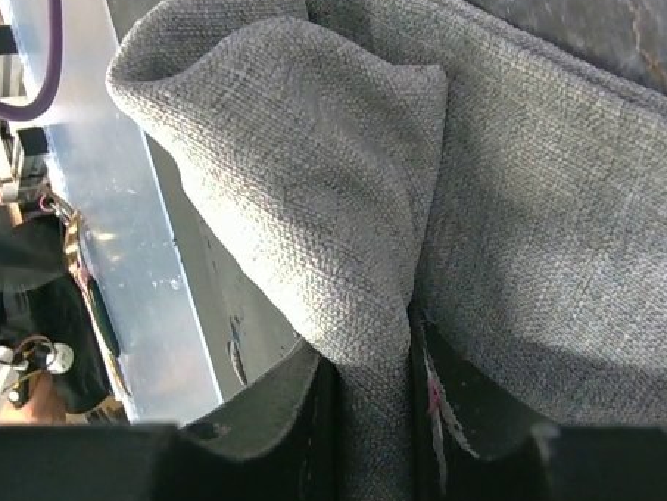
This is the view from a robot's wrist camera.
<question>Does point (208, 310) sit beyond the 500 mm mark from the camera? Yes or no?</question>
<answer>No.</answer>
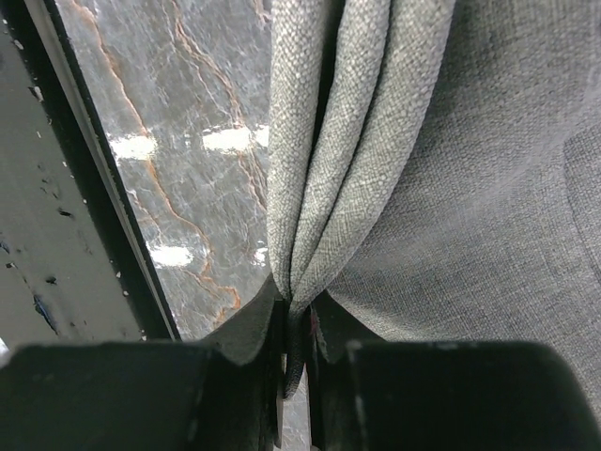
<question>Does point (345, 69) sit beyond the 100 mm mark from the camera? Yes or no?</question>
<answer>No.</answer>
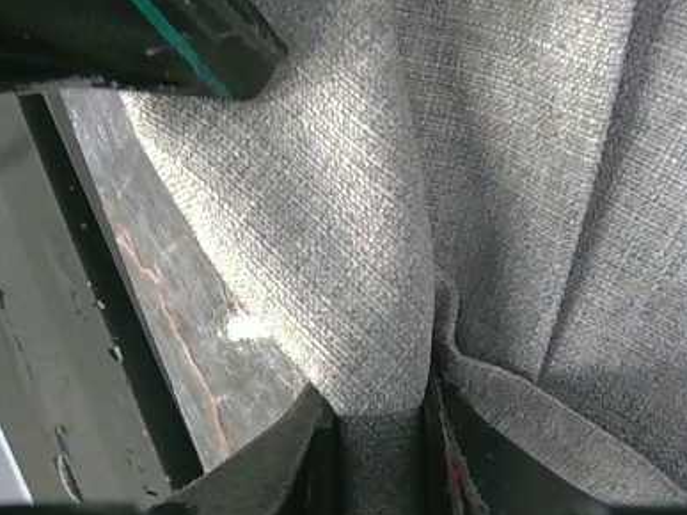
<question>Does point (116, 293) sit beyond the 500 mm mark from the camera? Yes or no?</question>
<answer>No.</answer>
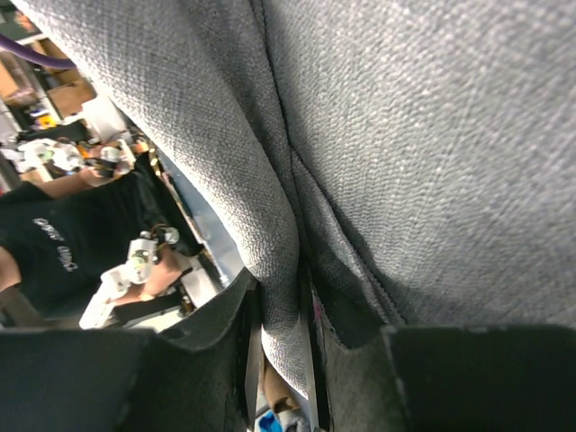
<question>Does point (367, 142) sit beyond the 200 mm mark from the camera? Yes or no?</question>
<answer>No.</answer>
